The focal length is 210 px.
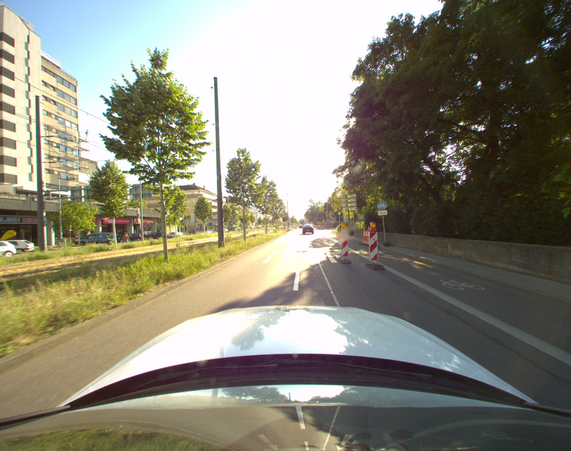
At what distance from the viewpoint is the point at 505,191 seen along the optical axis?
7274 mm

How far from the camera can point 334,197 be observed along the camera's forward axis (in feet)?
134

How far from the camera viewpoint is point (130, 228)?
45.6m

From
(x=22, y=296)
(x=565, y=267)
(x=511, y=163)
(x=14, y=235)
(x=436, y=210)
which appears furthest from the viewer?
(x=14, y=235)

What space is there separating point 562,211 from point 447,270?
11.1 ft

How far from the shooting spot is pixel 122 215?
17.8 m

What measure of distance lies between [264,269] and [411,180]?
11512 millimetres

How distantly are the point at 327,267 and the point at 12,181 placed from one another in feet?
173

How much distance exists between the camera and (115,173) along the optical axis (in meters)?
17.6

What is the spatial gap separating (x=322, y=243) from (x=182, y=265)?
1240cm

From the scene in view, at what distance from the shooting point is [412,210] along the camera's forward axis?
622 inches

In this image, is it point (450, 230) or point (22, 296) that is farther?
point (450, 230)

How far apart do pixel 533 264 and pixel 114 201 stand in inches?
907

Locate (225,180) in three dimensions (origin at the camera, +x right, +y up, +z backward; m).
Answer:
(-5.13, 3.47, -17.23)

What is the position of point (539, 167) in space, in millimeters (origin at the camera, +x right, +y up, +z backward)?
(7613, 1708, -6495)

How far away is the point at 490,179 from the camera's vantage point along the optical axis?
8.34 m

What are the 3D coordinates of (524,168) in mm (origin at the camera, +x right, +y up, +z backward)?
(7408, 1738, -6736)

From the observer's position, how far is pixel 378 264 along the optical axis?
8154 millimetres

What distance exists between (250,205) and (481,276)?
529 inches

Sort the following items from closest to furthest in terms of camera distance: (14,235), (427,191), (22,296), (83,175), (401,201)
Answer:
(22,296), (427,191), (401,201), (14,235), (83,175)

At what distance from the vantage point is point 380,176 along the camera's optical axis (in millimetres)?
14314

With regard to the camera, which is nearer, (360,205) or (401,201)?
(401,201)

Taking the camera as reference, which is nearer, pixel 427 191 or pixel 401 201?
pixel 427 191
